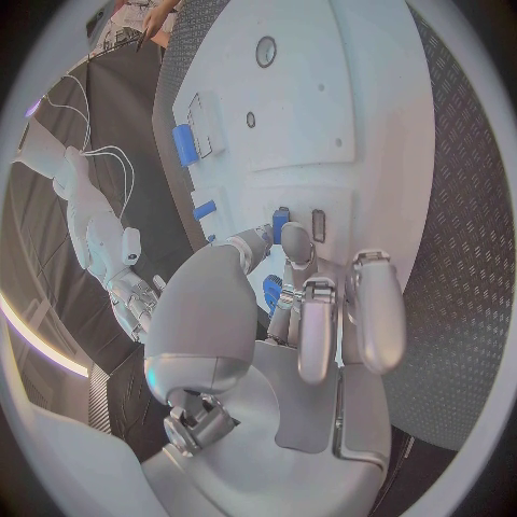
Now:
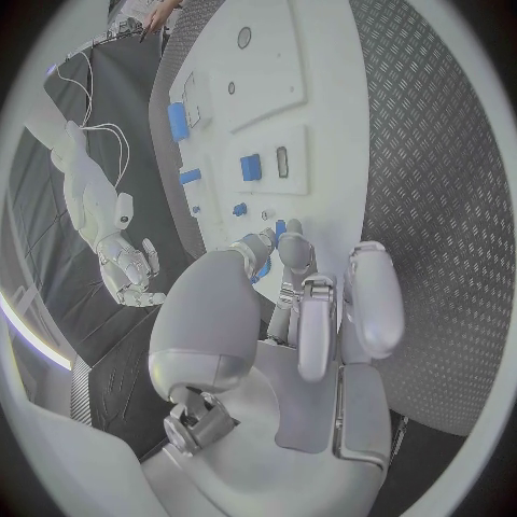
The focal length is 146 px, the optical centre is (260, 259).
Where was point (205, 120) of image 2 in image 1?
[217, 150]
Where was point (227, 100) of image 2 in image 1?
[246, 134]
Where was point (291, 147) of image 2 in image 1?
[332, 213]
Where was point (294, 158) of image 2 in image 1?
[334, 226]
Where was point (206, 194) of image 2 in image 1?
[223, 228]
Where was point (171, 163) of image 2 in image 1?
[183, 186]
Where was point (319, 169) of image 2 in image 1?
[361, 241]
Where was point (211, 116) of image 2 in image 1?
[225, 147]
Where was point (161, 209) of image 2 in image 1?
[173, 221]
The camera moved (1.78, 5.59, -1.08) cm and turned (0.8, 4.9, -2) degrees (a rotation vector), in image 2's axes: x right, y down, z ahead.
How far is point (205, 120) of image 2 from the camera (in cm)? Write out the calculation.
Match in image 1: (217, 150)
Lens distortion: too large to triangulate
Estimated depth ≈ 16.7 cm
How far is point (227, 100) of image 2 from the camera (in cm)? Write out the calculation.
Match in image 1: (246, 134)
Lens distortion: too large to triangulate
Estimated depth ≈ 13.3 cm
